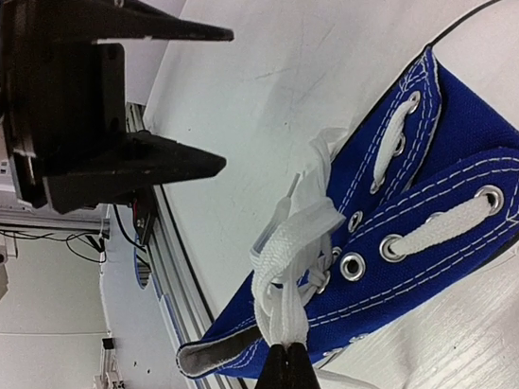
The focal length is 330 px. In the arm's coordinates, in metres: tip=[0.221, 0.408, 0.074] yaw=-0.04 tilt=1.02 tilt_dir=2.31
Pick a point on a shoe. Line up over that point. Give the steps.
Shoe: pixel (473, 155)
Where the gripper would land: (353, 335)
Offset right in the image ≈ 0.049 m
Offset up in the image ≈ 0.058 m
Image right, in the arm's axes = (cos(yaw), sin(yaw)) = (cos(-0.04), sin(-0.04)) = (0.999, -0.040)
Image up, in the arm's axes = (-sin(yaw), cos(yaw)) = (0.040, 0.999)
Move = offset right * image right + offset up * image up = 0.049 * (0.999, -0.040) + 0.058 * (0.040, 0.999) = (0.051, 0.056) m
Target = tip + move = (0.221, 0.408) + (0.051, 0.056) = (0.272, 0.464) m
Length of the move = sqrt(0.051^2 + 0.056^2) = 0.076 m
Already lined up (within 0.02 m)? 0.076 >= 0.02, so no
